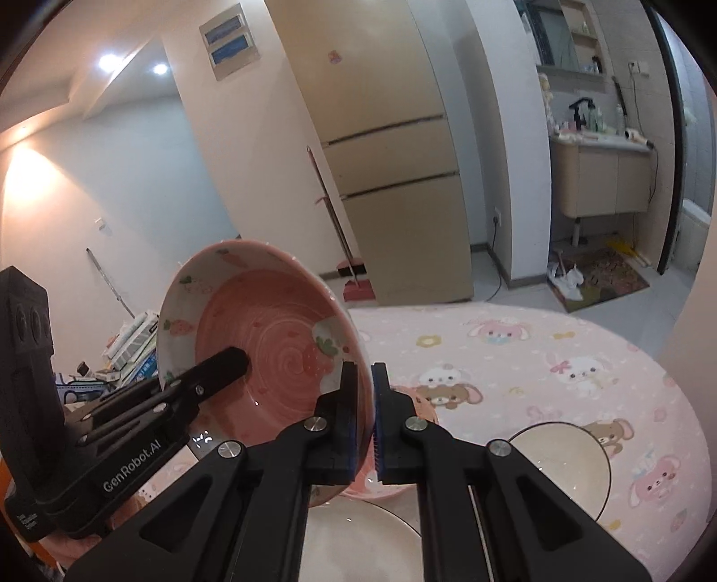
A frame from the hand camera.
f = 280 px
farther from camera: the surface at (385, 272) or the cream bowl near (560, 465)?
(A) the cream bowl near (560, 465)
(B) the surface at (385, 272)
(B)
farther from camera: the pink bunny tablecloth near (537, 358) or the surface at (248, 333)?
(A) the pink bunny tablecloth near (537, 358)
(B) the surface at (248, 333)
(A)
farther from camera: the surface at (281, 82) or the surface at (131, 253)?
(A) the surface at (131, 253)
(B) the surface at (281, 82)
(A)
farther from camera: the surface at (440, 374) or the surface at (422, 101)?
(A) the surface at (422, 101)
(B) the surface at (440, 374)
(A)
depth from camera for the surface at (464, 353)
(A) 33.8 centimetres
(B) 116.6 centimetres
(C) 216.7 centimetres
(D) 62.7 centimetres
(A)
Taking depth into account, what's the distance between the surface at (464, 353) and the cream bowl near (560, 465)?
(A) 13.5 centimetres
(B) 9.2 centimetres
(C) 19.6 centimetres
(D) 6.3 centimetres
(C)
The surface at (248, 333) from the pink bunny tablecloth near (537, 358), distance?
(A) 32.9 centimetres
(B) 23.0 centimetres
(A)
